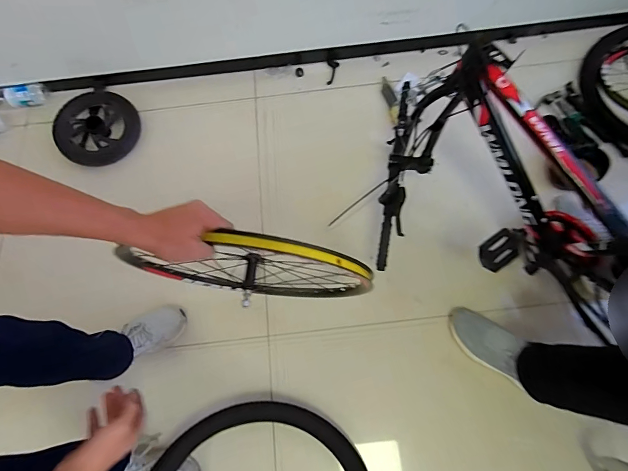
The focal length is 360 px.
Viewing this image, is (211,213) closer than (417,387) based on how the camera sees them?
Yes

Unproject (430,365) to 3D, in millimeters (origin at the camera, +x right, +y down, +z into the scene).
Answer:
(303, 339, 934)

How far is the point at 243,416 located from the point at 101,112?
3.434 ft

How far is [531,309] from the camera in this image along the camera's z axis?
954 millimetres

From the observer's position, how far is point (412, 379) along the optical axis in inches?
37.03

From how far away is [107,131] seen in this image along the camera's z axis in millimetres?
1177

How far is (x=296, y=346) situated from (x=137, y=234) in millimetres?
633

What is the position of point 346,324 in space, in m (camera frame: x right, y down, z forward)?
(0.087, 0.240, 0.969)

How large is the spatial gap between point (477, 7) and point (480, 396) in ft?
3.653

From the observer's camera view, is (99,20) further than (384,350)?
Yes

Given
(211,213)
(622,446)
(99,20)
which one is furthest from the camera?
(99,20)

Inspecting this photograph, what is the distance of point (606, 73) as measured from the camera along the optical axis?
1125mm

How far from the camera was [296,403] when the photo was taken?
903 mm

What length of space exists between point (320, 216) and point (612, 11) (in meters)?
1.161

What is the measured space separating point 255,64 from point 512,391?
124.0 centimetres

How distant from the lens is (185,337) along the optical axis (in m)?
0.974

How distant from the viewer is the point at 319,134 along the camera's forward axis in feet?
4.086

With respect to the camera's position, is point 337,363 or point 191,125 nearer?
point 337,363

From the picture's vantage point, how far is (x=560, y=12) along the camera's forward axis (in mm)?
1146

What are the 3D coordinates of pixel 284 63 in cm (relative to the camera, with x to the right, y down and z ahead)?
(-10.3, -59.7, 125.2)

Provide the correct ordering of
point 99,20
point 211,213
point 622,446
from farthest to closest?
1. point 99,20
2. point 622,446
3. point 211,213

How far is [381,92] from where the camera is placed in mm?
1219

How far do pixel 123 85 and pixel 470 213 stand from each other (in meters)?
1.243
